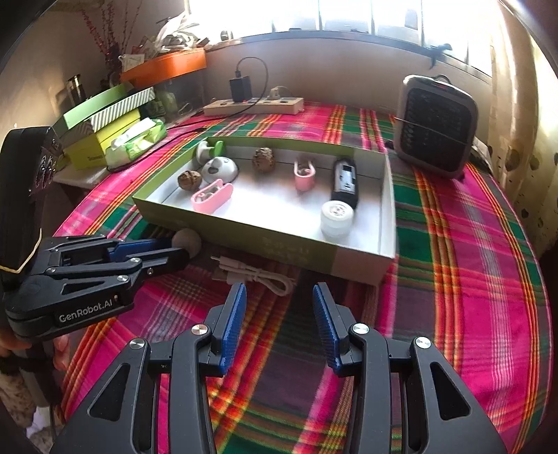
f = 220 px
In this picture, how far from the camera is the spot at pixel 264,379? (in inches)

4.3 inches

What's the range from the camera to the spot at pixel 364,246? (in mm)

167 millimeters

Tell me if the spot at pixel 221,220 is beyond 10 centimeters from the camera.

yes

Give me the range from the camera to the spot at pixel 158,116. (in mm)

510 millimeters

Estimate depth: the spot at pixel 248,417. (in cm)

9.1 centimeters

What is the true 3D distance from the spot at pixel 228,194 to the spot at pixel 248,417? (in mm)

199 millimeters

